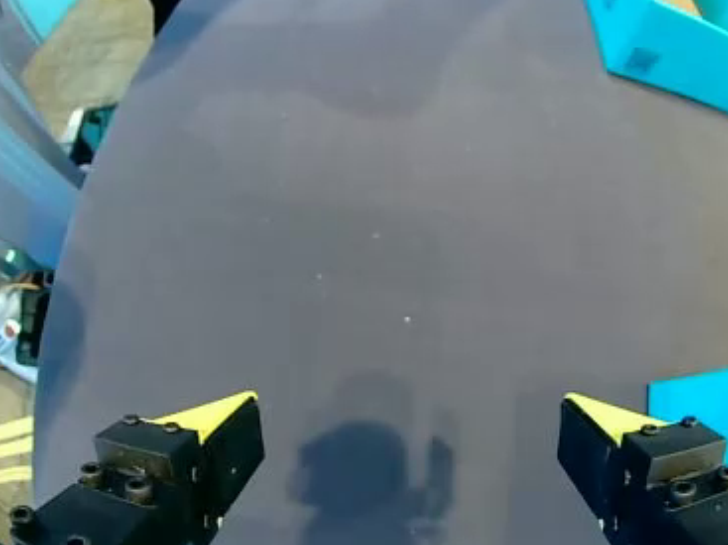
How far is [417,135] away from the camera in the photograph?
42.1 centimetres

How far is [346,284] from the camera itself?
37.7 centimetres

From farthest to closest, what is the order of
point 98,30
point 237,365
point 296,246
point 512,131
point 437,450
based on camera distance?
point 98,30 > point 512,131 > point 296,246 > point 237,365 > point 437,450

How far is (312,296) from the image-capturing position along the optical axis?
0.375 meters

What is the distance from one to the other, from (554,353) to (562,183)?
182mm

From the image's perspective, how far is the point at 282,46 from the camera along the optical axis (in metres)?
0.469

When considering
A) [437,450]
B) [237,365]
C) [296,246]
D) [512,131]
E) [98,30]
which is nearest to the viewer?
[437,450]

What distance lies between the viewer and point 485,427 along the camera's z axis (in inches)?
13.22

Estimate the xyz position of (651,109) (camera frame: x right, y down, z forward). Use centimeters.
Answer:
(38.1, -21.7, 43.2)

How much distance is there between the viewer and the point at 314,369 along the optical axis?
0.356 meters

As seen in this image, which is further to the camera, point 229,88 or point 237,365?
point 229,88

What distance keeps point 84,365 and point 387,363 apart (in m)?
0.315

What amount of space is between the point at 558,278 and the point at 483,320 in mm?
88

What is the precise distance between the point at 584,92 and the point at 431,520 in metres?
0.511

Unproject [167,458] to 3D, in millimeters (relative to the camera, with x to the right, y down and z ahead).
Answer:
(-40, 37, 72)

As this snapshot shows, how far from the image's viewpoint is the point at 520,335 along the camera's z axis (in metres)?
0.357

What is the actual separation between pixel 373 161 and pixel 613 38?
377 mm

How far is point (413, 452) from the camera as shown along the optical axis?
0.332m

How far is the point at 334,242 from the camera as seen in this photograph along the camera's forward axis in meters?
0.390

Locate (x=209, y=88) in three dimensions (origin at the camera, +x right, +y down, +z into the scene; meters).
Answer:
(-0.195, -0.221, 0.453)

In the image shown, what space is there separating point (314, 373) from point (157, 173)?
11.00 inches

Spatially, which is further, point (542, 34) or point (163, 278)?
point (542, 34)

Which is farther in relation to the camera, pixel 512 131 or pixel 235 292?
pixel 512 131
